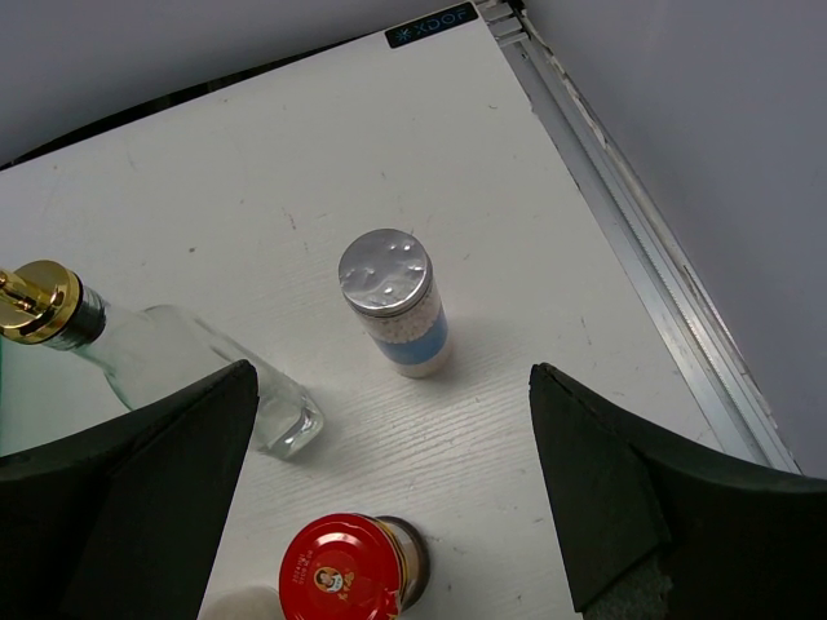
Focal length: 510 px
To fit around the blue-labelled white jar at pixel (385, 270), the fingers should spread 0.054 m.
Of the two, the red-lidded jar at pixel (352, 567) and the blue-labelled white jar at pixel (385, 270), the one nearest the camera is the red-lidded jar.
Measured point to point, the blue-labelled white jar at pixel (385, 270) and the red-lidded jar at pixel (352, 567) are 0.166 m apart.
